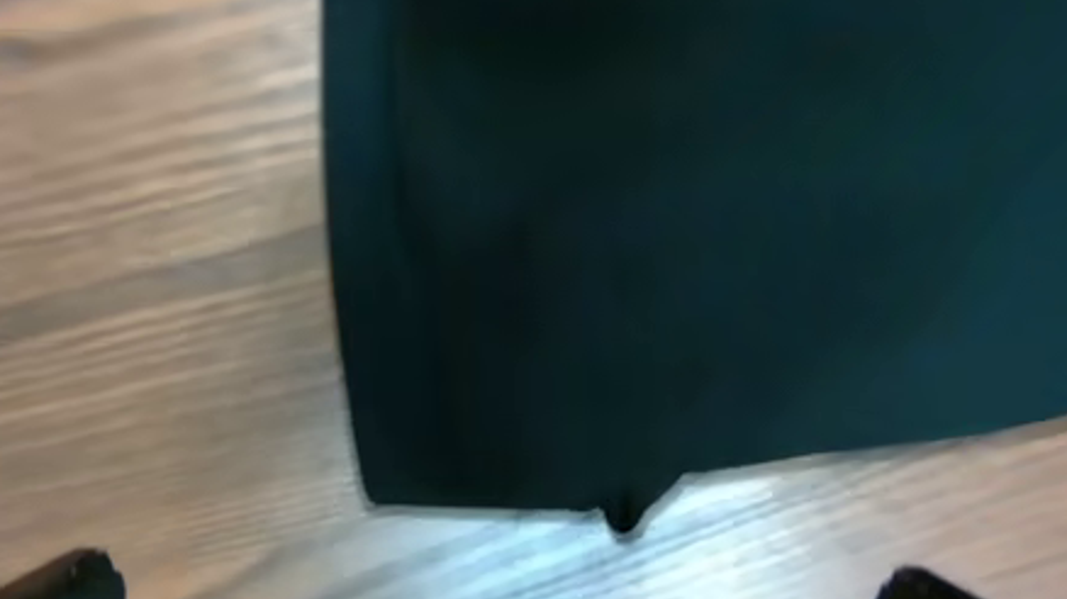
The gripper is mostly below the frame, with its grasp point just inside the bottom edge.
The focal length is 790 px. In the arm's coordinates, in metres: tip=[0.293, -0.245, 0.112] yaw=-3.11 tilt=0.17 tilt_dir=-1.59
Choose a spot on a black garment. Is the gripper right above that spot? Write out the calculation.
Black garment: at (805, 147)
Going straight down, the gripper lands at: (495, 316)
Gap right in the picture ≈ 0.075 m
Gap up in the picture ≈ 0.045 m
Picture right, in the arm's axes = (cos(yaw), sin(yaw)) = (cos(-3.11), sin(-3.11)) = (-1.000, -0.032)
Picture up, in the arm's axes = (-sin(yaw), cos(yaw)) = (0.032, -1.000)
Move = gap right × picture right + gap up × picture up = 0.075 × (-1.000, -0.032) + 0.045 × (0.032, -1.000) = (-0.074, -0.047) m
Goal = tip + move = (0.293, -0.245) + (-0.074, -0.047) = (0.219, -0.292) m
Distance to move = √((-0.074)² + (-0.047)²) = 0.088 m
Lined up (within 0.02 m)? 0.088 ≥ 0.02, so no
